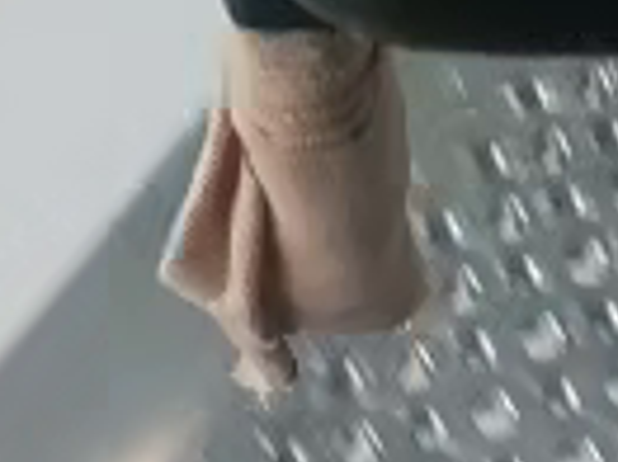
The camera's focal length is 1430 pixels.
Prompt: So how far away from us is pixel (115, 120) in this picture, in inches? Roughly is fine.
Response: I'd say 13 in.

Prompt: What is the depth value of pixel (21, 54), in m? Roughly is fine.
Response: Around 0.34 m.

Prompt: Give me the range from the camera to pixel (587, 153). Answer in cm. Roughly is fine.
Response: I'd estimate 32 cm.

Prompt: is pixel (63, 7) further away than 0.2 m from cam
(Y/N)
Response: Y.

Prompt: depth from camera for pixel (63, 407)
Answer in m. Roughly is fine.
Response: It's 0.30 m away.

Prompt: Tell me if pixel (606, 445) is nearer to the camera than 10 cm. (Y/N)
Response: N.

